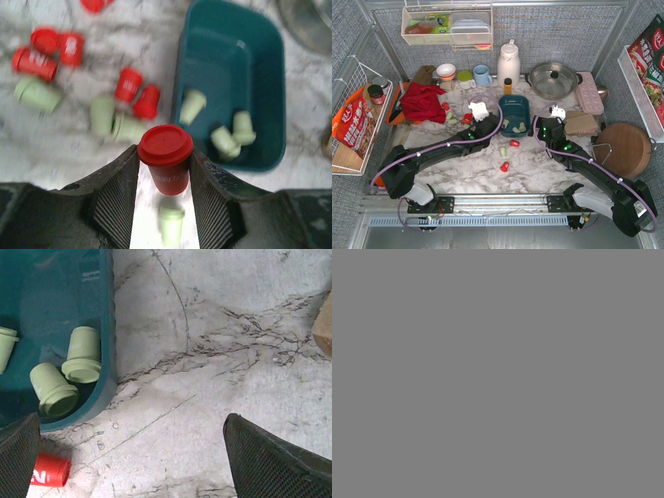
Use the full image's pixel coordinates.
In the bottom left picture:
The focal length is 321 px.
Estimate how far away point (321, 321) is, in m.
0.242
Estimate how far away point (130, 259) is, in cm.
31.3
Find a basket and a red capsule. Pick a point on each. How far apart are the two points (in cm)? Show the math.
Basket: at (107, 287), depth ≈ 23.9 cm
Red capsule: at (49, 470), depth ≈ 26.3 cm
Gap in the image plane ≈ 15.2 cm
Depth gap = 26.3 − 23.9 = 2.4 cm
Straight-line distance = √(gap in the image plane² + depth gap²) = √(15.2² + 2.4²) = 15.4 cm
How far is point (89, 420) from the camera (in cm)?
29.1
